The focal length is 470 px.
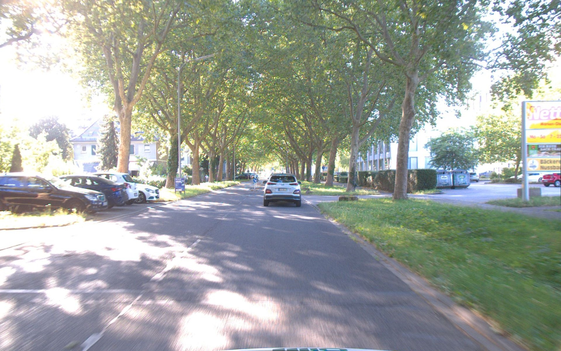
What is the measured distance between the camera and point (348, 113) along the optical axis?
47.6m

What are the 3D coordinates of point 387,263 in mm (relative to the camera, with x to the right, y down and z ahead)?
(1806, 1538, 8343)

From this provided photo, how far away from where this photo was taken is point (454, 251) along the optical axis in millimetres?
8775

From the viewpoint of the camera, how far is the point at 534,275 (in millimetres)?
7046

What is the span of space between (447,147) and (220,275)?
68894 millimetres

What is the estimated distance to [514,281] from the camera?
586 cm

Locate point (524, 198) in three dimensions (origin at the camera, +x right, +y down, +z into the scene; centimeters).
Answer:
(1153, 117, 2273)

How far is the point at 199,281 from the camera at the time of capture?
22.2 ft

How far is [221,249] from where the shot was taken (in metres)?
9.55

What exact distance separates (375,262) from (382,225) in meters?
4.83

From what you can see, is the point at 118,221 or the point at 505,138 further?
the point at 505,138

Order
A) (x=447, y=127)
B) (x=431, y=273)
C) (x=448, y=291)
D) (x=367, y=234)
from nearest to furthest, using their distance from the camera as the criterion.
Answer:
1. (x=448, y=291)
2. (x=431, y=273)
3. (x=367, y=234)
4. (x=447, y=127)

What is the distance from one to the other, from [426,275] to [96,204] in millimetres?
13130

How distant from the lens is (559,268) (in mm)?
6968

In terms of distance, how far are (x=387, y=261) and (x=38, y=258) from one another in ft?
21.0

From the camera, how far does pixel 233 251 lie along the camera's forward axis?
9.21 metres

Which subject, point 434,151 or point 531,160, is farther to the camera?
point 434,151

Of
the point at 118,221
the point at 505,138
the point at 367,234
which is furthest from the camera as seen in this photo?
the point at 505,138

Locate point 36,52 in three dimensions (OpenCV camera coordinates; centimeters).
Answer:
(-961, -442, 1827)

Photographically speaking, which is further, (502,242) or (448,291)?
(502,242)

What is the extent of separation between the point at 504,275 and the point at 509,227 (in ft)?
19.4

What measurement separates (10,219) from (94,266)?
843cm

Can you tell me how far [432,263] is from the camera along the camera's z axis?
7.79 metres
